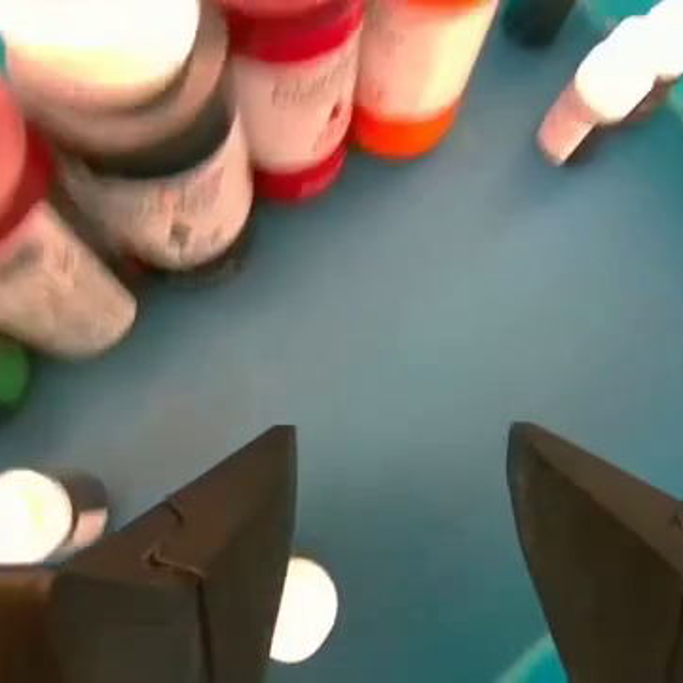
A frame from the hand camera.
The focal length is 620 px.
Which direction, right or left, gets the orange-capped food coloring bottle at [425, 35] over to the small white-capped bottle at [606, 92]?
Right.

Should the gripper be moved down or up in the picture so that it moves away from the orange-capped food coloring bottle at [425, 35]?
Down.

